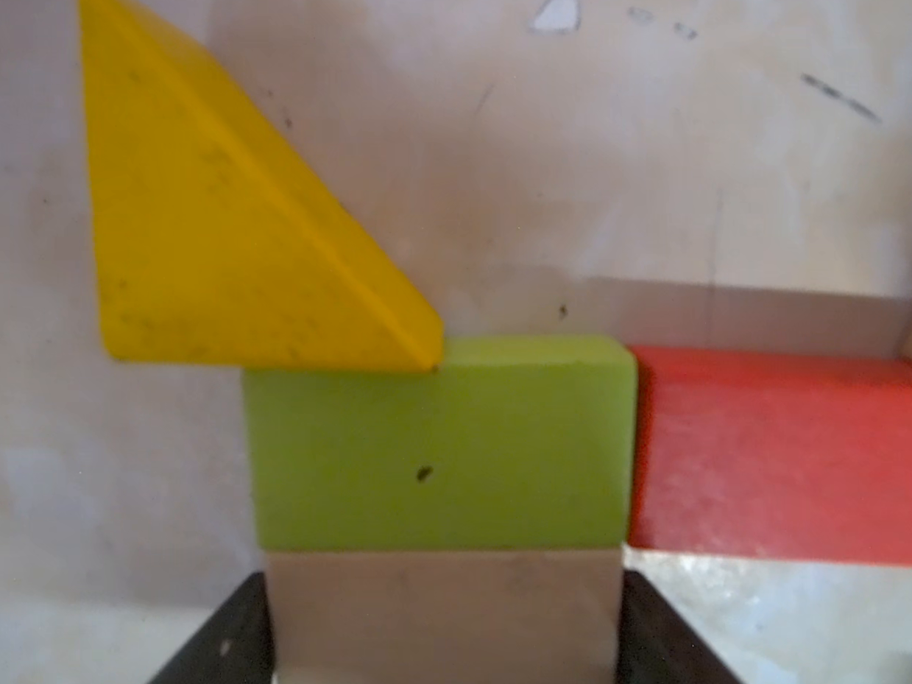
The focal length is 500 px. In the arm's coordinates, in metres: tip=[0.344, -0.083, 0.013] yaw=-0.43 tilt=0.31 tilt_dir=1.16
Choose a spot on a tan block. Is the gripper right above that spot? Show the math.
Tan block: at (397, 627)
Going straight down, the gripper lands at: (442, 601)
Offset right in the picture ≈ -0.007 m
Offset up in the picture ≈ 0.003 m
Picture right, in the arm's axes = (cos(yaw), sin(yaw)) = (cos(-0.43), sin(-0.43)) = (0.909, -0.417)
Picture up, in the arm's axes = (-sin(yaw), cos(yaw)) = (0.417, 0.909)
Move = offset right × picture right + offset up × picture up = -0.007 × (0.909, -0.417) + 0.003 × (0.417, 0.909) = (-0.005, 0.006) m
Goal = tip + move = (0.344, -0.083) + (-0.005, 0.006) = (0.339, -0.077) m
Length of the move = √((-0.005)² + 0.006²) = 0.008 m
Lined up (within 0.02 m)? 0.008 < 0.02, so yes
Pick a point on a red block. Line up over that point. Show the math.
Red block: at (818, 459)
Going straight down, the gripper lands at: (442, 601)
Offset right in the picture ≈ 0.058 m
Offset up in the picture ≈ 0.032 m
Picture right, in the arm's axes = (cos(yaw), sin(yaw)) = (cos(-0.43), sin(-0.43)) = (0.909, -0.417)
Picture up, in the arm's axes = (-sin(yaw), cos(yaw)) = (0.417, 0.909)
Move = offset right × picture right + offset up × picture up = 0.058 × (0.909, -0.417) + 0.032 × (0.417, 0.909) = (0.066, 0.005) m
Goal = tip + move = (0.344, -0.083) + (0.066, 0.005) = (0.410, -0.078) m
Length of the move = √(0.066² + 0.005²) = 0.066 m
Lined up before moving (within 0.02 m)? 0.066 ≥ 0.02, so no
